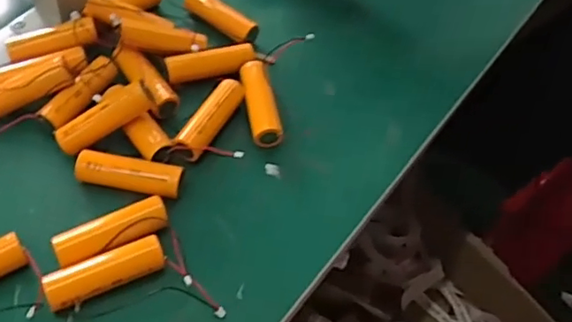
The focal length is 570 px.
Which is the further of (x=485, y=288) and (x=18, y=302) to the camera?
(x=485, y=288)

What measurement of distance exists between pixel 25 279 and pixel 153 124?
138mm

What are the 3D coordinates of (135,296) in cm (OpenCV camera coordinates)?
(-9.2, 8.3, 34.4)

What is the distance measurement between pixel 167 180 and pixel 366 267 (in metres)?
0.581

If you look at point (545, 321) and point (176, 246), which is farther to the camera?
point (545, 321)

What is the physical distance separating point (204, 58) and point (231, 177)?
0.102m

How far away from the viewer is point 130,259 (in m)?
0.342

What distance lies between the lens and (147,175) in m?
0.376

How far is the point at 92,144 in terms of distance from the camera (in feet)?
1.318

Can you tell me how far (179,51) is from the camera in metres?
0.433

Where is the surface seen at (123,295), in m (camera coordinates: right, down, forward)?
(-0.100, 0.082, 0.344)

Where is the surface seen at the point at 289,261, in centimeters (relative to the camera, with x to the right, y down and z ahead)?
(0.2, 6.5, 37.3)

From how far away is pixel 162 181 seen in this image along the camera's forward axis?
0.376m

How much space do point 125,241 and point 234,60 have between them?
175 millimetres

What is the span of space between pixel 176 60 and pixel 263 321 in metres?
0.210

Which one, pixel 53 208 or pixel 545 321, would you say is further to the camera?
pixel 545 321

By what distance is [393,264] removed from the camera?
2.954 feet

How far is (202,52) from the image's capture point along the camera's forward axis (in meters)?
0.444

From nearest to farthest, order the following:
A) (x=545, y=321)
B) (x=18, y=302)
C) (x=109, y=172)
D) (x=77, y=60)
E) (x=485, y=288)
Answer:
(x=18, y=302) → (x=109, y=172) → (x=77, y=60) → (x=545, y=321) → (x=485, y=288)

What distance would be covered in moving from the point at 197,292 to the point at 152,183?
80 millimetres

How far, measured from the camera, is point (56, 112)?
0.403 metres

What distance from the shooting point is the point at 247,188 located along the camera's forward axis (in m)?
0.405

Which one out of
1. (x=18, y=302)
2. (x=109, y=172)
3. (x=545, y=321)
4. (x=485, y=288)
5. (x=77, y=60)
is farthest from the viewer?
(x=485, y=288)
